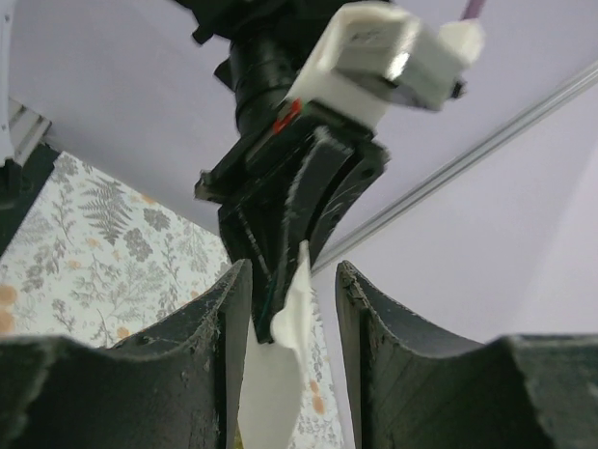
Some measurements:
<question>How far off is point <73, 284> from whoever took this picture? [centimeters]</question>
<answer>about 56.2 cm</answer>
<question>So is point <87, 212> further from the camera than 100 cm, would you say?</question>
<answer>no</answer>
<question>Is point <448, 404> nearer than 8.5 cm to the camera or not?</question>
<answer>yes</answer>
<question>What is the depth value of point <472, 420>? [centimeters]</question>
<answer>about 4.2 cm</answer>
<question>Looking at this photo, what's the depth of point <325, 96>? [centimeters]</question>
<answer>about 18.7 cm</answer>
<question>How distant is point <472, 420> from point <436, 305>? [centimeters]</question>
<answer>about 82.7 cm</answer>
